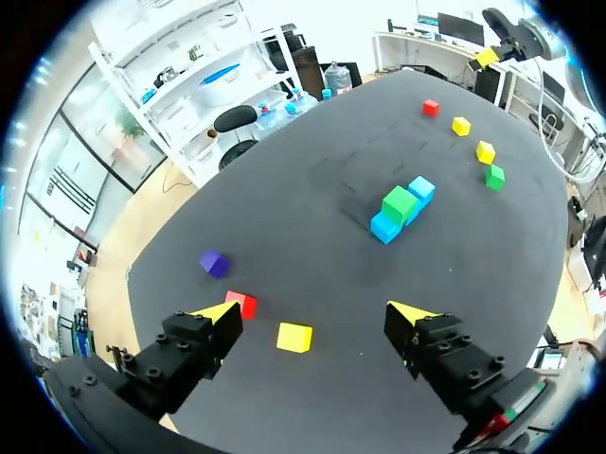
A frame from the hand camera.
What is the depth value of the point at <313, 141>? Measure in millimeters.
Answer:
378 mm
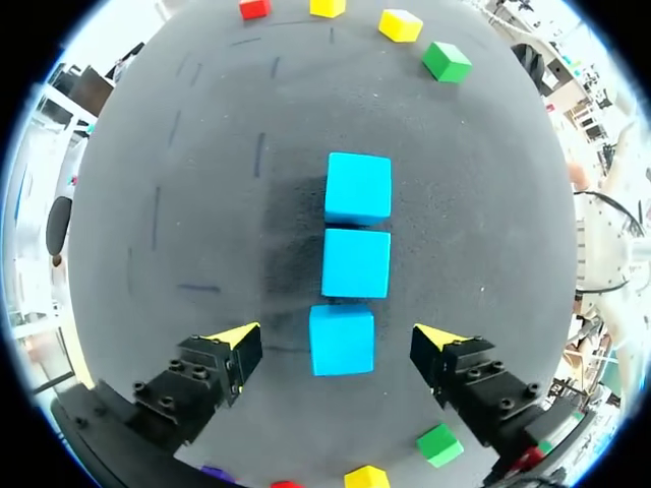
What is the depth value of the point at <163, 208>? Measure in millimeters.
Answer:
115 mm
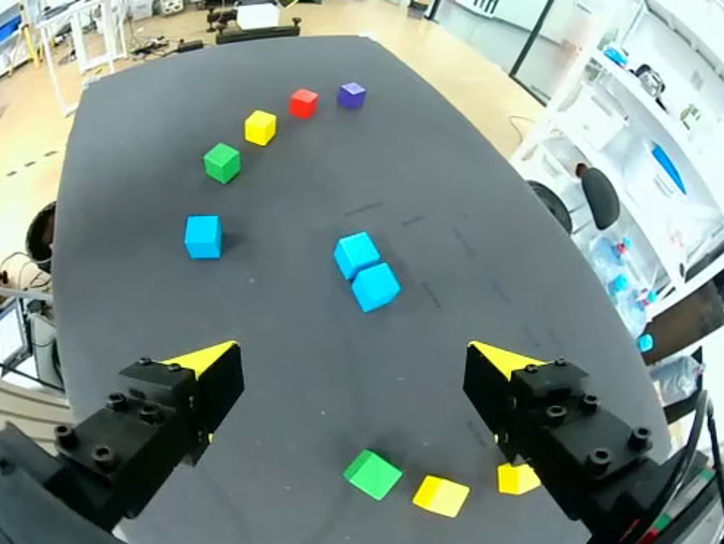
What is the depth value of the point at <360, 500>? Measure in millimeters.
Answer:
208 mm
